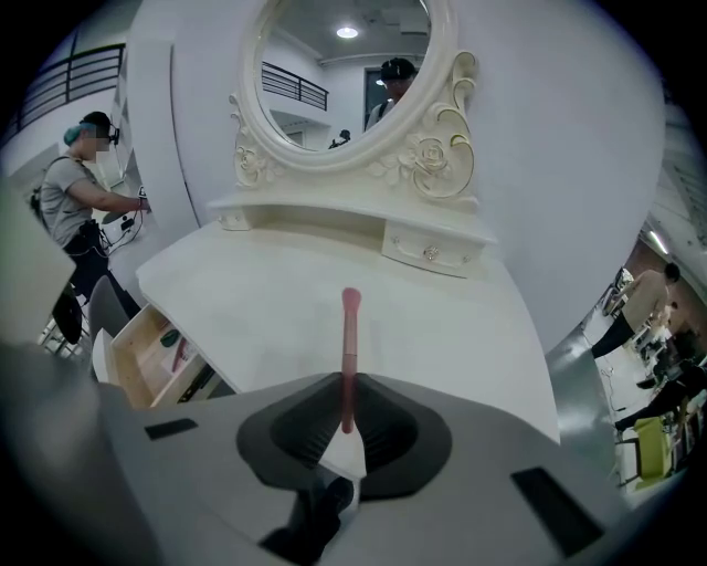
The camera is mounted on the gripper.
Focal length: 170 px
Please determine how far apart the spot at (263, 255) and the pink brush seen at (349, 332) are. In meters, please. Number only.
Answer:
0.278
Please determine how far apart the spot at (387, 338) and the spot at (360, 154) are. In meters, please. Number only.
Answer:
0.362
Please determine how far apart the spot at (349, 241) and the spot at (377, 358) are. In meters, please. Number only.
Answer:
0.269
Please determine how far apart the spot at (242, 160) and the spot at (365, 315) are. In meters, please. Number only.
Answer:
0.584
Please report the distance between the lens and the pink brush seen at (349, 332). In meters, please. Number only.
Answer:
0.132
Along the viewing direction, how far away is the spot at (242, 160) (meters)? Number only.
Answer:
0.382
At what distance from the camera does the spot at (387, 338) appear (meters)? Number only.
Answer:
0.182
